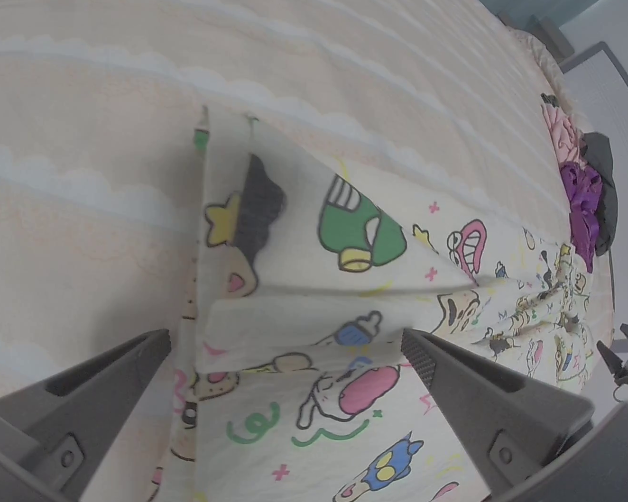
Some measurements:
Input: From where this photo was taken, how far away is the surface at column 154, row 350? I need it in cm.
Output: 7.3 cm
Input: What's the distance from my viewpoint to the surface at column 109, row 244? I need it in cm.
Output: 7.9 cm
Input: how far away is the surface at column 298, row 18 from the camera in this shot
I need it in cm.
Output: 13.8 cm
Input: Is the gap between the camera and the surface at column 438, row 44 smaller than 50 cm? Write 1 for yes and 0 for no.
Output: 1
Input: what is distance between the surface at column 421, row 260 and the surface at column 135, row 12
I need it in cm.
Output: 23.1 cm
